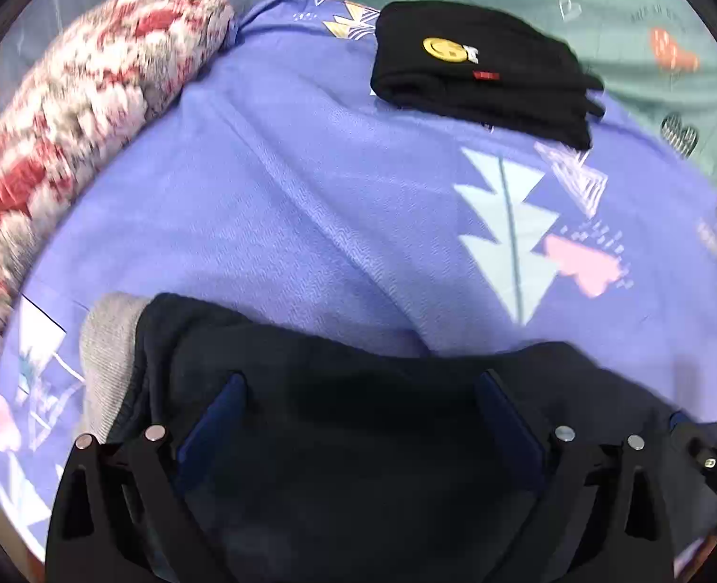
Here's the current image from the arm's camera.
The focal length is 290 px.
What is the distance between the camera and the surface at (525,137)? In metres, please. A rough figure will do. Return JSON. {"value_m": 0.23}
Distance of the surface at (531,149) from the lens? In metres, please. A rough figure will do. Return JSON. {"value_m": 0.23}
How far away from the viewer does the surface at (416,323) sit? In metres, please. A rough figure will do. Return JSON. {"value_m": 0.16}
Report the depth value at the surface at (211,517). In metres, please. A rough figure will do. Return JSON. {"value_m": 0.08}
